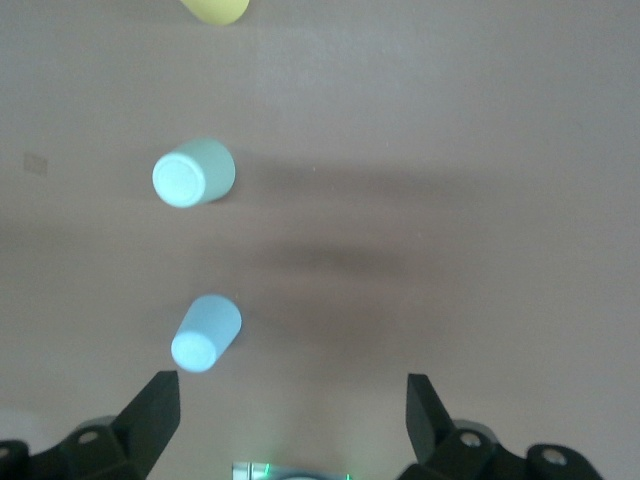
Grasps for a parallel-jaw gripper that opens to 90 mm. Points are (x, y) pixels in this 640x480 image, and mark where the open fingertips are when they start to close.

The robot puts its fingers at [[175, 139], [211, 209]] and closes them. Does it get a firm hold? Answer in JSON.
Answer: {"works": true}

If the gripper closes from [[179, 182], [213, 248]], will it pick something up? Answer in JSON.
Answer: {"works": false, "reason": "finger_hits_object"}

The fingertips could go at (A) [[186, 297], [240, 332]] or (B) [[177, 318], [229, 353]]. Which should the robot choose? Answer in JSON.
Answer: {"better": "B", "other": "slips"}

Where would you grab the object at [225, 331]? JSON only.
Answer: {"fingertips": [[174, 320], [232, 352]]}

